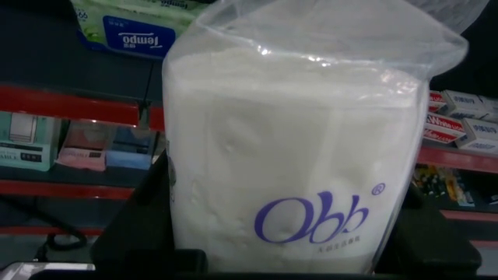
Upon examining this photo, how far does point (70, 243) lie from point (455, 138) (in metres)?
1.25

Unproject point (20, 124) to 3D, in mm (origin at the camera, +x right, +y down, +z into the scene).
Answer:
(-560, -38, 627)

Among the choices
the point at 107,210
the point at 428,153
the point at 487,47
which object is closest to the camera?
the point at 428,153

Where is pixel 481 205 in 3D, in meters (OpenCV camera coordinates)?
(0.926, 0.258, 0.992)

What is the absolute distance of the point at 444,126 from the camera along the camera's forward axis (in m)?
0.49

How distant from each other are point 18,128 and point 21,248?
2.034 ft

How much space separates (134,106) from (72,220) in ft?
2.72

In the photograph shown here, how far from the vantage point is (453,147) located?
519mm

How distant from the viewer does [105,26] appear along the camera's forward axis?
13.84 inches

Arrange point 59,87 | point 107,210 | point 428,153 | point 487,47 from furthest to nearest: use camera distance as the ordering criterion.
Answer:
point 107,210 > point 487,47 > point 428,153 > point 59,87

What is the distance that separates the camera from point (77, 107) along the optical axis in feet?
1.19

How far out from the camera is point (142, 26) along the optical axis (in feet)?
1.16

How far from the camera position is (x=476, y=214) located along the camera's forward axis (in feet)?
3.21

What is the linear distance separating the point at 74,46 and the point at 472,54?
954 millimetres

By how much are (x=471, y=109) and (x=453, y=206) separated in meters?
0.59

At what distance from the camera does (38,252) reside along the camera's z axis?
947 mm

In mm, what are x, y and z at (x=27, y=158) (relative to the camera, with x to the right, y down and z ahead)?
(-555, 46, 640)

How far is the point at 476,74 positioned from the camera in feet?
2.43

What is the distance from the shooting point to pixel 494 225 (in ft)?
4.58

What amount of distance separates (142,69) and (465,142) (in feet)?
2.08

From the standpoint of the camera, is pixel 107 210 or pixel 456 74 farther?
pixel 107 210

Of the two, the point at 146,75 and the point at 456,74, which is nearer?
the point at 146,75

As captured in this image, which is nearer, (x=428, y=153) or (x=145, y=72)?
(x=145, y=72)
